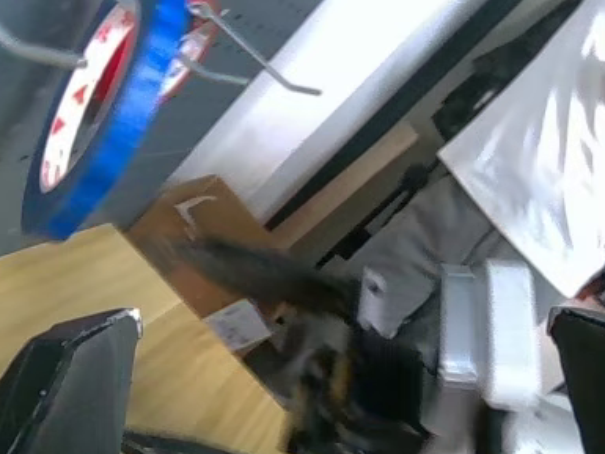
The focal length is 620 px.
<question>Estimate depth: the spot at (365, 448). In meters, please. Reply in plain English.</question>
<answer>The depth of the spot at (365, 448) is 0.208 m.</answer>
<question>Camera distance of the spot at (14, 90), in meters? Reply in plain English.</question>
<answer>The depth of the spot at (14, 90) is 0.291 m.</answer>
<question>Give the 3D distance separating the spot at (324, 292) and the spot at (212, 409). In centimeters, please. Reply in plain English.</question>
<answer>distance from the spot at (324, 292) to the spot at (212, 409) is roughly 28.2 cm</answer>
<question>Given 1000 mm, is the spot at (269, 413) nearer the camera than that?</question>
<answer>Yep.</answer>
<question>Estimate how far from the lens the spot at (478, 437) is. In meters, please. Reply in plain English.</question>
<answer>From where the picture was taken, the spot at (478, 437) is about 0.192 m away.</answer>
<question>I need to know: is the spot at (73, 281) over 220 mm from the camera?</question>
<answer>Yep.</answer>
